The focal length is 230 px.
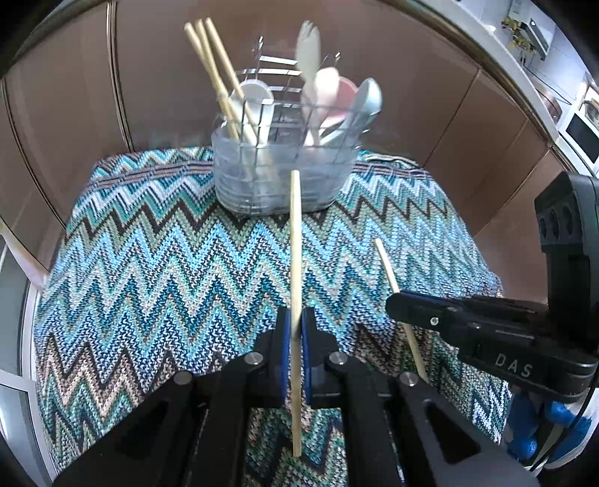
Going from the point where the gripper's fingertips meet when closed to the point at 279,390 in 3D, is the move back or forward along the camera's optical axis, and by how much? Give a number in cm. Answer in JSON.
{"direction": "back", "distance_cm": 6.2}

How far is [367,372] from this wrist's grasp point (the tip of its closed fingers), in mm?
66

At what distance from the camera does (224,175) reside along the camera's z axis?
0.641 ft

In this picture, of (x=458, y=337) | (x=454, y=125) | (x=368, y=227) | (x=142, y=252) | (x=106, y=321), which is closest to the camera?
(x=458, y=337)

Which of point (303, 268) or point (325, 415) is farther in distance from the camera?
point (303, 268)

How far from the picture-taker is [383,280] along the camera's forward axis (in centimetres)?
22.8

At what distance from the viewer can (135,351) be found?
0.142 m

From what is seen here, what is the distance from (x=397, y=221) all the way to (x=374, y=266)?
0.088m

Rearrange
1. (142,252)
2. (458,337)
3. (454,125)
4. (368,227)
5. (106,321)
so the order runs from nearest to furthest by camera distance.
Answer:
1. (458,337)
2. (106,321)
3. (142,252)
4. (368,227)
5. (454,125)

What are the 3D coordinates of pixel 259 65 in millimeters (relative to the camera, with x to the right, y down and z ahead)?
(-47, -237, 217)

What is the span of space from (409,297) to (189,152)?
0.325 m

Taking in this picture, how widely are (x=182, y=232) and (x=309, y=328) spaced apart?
17.3cm

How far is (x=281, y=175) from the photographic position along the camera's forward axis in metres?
0.198

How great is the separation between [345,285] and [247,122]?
0.553 ft

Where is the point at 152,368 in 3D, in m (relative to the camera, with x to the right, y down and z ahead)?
(-0.115, 0.093, 0.140)

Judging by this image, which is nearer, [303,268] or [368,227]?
[303,268]

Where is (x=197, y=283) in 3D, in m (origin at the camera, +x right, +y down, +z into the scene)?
(-0.087, 0.028, 0.188)

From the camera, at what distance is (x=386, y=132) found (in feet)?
1.133

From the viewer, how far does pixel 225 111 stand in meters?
0.149

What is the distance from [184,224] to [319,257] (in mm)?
144

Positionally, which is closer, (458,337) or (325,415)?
(458,337)

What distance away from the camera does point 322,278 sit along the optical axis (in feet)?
0.707

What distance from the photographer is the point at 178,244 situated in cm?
20.3

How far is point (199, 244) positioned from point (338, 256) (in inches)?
5.50

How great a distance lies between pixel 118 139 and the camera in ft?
0.789

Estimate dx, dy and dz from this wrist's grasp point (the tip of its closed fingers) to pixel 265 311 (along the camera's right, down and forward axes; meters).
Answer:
(-0.026, 0.015, 0.058)

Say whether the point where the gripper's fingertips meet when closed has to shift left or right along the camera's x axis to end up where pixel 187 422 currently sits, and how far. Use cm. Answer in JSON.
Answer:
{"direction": "left", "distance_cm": 3.2}
